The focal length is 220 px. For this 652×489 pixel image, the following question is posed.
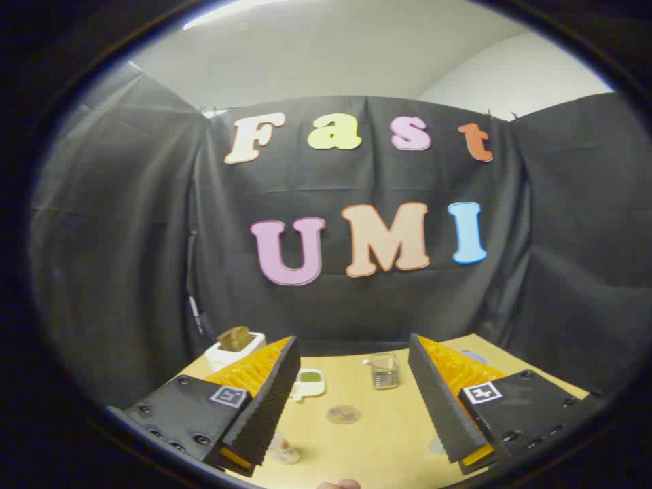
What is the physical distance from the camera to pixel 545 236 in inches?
26.34

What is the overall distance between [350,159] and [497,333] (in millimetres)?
1175

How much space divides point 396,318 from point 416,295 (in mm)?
140

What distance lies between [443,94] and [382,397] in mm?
2636

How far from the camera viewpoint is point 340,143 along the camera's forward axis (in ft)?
3.033

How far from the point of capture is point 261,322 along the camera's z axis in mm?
858

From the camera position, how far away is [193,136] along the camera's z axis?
88.9 centimetres

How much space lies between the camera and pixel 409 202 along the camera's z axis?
87.3cm

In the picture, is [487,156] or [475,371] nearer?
[475,371]

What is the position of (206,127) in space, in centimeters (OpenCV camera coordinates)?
(-70.5, -74.7, 94.7)

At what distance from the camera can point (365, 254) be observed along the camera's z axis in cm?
85.6

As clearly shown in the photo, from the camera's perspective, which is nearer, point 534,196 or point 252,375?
point 252,375

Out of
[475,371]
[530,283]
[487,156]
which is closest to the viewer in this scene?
[475,371]

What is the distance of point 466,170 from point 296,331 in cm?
117.7

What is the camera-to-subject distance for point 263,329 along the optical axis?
0.857 meters

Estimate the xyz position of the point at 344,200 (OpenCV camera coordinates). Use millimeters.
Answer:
(72, -204, 886)

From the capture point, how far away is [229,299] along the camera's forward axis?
2.807 ft

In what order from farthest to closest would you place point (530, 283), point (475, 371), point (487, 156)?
point (487, 156) → point (530, 283) → point (475, 371)

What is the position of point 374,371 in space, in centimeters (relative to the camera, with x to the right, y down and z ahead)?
(11.7, 38.9, 49.6)

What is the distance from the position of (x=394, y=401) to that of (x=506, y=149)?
59.59 inches

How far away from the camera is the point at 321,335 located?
2.795 feet

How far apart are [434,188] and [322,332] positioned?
2.833 ft

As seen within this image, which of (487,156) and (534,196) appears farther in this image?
(487,156)
